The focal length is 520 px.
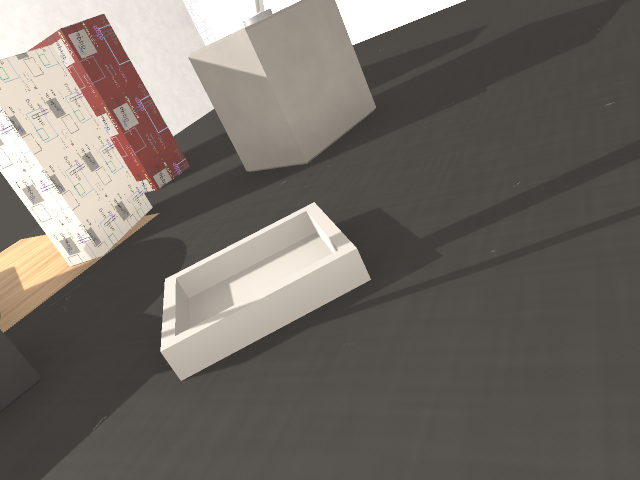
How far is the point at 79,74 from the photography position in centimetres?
55.1

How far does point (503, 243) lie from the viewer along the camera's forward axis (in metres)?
0.218

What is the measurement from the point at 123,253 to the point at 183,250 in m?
0.087

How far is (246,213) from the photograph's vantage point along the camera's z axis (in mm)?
393

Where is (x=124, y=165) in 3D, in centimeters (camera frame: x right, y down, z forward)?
(-19.1, -7.3, 51.1)

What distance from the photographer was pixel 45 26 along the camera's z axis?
3.016m

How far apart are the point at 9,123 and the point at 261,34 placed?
0.678 feet

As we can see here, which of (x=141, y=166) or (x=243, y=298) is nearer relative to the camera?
(x=243, y=298)

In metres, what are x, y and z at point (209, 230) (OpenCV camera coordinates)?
(-0.084, -0.007, 0.395)

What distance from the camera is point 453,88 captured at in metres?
0.454

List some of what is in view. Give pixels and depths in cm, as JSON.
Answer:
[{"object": "tray", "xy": [249, 277], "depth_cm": 28.5}]

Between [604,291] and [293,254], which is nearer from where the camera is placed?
[604,291]

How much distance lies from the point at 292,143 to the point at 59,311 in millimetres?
219

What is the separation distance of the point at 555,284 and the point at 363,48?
81.3cm

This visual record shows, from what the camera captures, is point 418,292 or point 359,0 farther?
point 359,0

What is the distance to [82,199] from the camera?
44.8cm

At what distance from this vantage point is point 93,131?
0.484 m

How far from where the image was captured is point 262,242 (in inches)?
11.59
